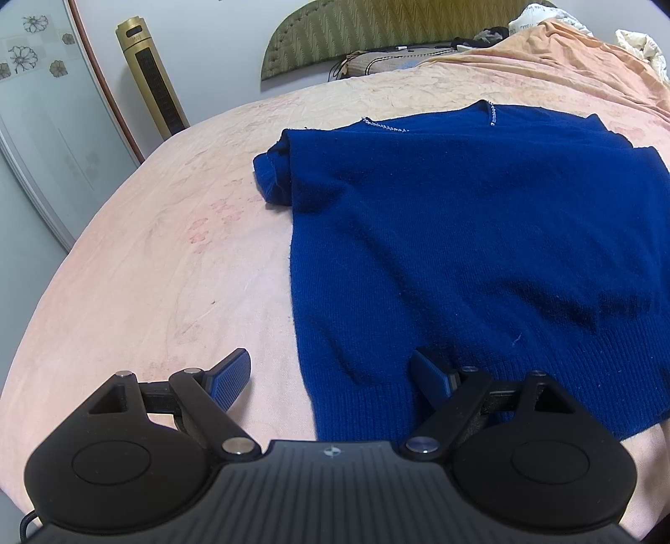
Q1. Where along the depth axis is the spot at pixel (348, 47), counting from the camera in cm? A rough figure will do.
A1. approximately 120 cm

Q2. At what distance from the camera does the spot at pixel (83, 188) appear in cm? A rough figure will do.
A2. approximately 87 cm

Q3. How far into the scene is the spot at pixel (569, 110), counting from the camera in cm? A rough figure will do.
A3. approximately 33 cm

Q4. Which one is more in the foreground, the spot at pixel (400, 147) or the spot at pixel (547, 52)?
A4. the spot at pixel (400, 147)

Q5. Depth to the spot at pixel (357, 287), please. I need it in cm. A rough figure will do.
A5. approximately 19 cm

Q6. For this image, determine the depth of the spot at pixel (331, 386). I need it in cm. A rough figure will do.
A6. approximately 15 cm

